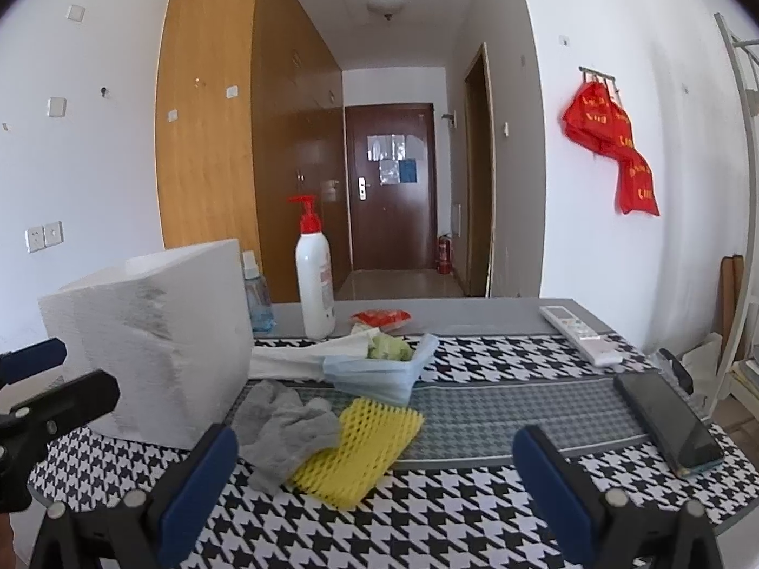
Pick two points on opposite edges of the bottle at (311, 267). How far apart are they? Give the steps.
Actual size ≈ 4.9 cm
Endpoints: (296, 269), (331, 266)
Size in the image = √((331 - 296)² + (269 - 266)²) = 35 px
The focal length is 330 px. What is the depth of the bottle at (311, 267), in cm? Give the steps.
Depth = focal length × actual size / size in the image = 330 × 4.9 / 35 = 46.2 cm
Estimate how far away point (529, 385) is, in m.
0.331
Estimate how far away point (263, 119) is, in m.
1.328
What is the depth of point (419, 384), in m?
0.350
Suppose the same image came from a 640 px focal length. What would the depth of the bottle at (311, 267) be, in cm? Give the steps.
Depth = focal length × actual size / size in the image = 640 × 4.9 / 35 = 89.6 cm
